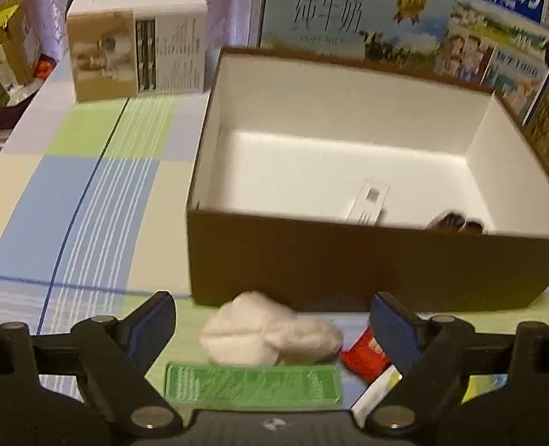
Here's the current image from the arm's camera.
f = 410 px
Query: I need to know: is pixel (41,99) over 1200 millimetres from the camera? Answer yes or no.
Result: no
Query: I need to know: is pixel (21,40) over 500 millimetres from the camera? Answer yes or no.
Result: yes
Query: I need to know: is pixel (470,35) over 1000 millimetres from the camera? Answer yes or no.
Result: no
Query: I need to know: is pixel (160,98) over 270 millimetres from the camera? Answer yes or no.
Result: yes
